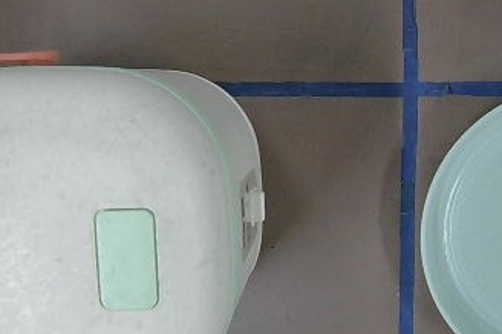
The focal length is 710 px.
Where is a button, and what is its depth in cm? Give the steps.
Pixel: (123, 232)
Edges: (124, 208), (128, 309)
Size in pixels = √((128 − 124)² + (309 − 208)²) = 101 px
Real size ≈ 4.5 cm
Distance = focal length × real size ÷ size in pixels = 710 × 4.5 ÷ 101 = 31.6 cm
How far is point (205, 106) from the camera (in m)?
0.355
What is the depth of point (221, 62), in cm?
48.1
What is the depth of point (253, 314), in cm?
49.9
